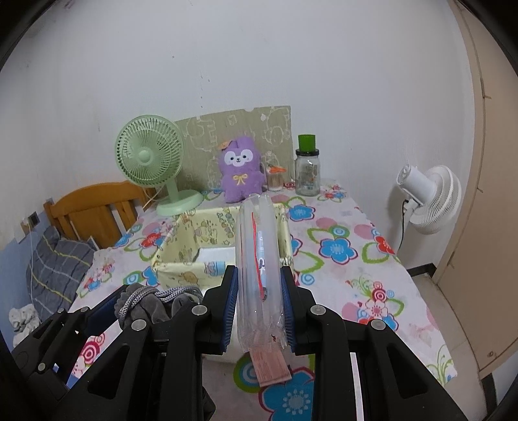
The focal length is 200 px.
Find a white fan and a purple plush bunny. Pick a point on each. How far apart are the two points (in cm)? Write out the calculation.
White fan: at (423, 202), depth ~ 55.3 cm
Purple plush bunny: at (243, 178), depth ~ 59.1 cm
Offset across the image ~ 66.7 cm
Depth offset = 59.1 - 55.3 = 3.8 cm
Total distance = sqrt(offset across the image**2 + depth offset**2) = sqrt(66.7**2 + 3.8**2) = 66.8 cm
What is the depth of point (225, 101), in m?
0.583
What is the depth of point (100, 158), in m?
0.655
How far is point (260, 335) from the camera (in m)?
0.095
